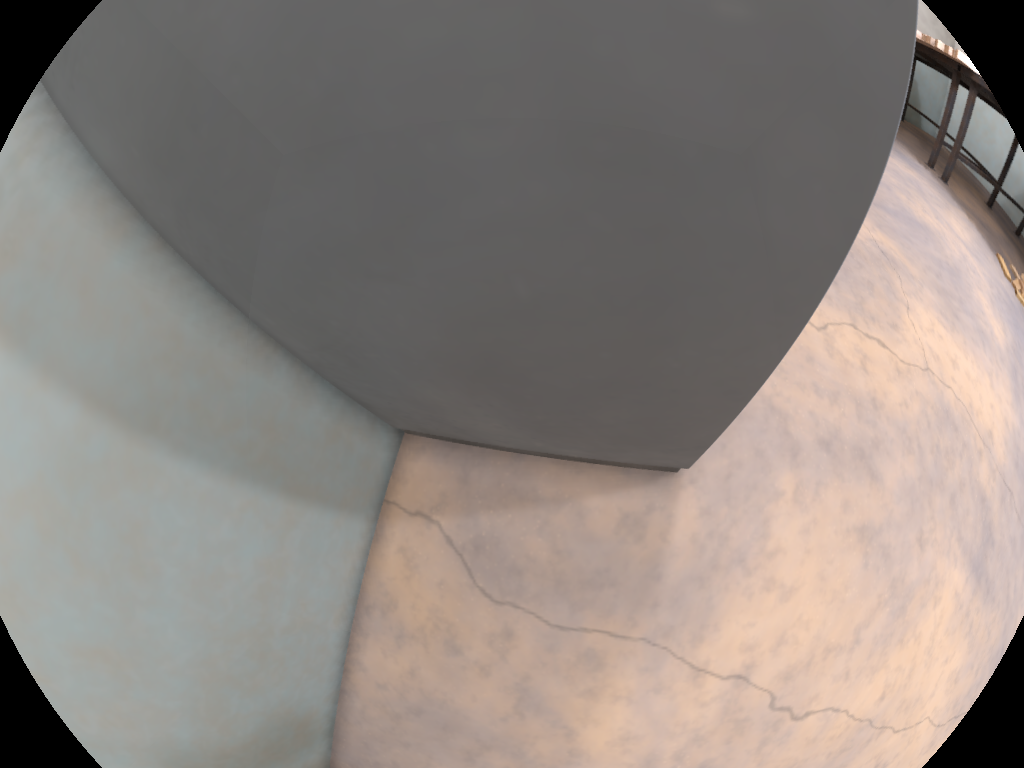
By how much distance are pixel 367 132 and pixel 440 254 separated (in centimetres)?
7.0

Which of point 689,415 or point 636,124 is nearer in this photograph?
point 636,124

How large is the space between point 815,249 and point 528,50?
12.6 cm

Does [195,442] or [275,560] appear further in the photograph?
[275,560]

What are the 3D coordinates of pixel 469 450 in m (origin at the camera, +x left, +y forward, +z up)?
(0.067, 0.521, -0.104)

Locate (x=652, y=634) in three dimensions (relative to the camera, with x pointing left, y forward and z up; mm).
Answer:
(-183, 329, -325)

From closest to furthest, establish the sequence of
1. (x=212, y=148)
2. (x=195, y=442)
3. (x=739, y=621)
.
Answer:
(x=212, y=148) < (x=195, y=442) < (x=739, y=621)

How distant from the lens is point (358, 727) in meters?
0.319

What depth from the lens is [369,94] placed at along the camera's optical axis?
0.262 ft

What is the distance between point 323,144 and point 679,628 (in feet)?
1.830

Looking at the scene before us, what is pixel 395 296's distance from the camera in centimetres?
19.3

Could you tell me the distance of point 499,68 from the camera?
7.0 centimetres

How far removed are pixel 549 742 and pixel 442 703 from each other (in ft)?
0.547

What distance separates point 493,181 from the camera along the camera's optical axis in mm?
111

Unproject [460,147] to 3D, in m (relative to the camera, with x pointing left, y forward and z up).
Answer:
(0.018, 0.099, 0.084)

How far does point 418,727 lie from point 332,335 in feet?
1.889

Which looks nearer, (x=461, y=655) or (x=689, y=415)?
(x=689, y=415)

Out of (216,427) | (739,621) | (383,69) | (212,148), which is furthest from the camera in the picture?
(739,621)

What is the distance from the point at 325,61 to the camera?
65 millimetres

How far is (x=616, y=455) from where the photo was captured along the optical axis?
0.388 metres

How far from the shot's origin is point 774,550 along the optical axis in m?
0.328

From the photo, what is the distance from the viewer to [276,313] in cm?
24.7

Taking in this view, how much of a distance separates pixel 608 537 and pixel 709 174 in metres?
0.431
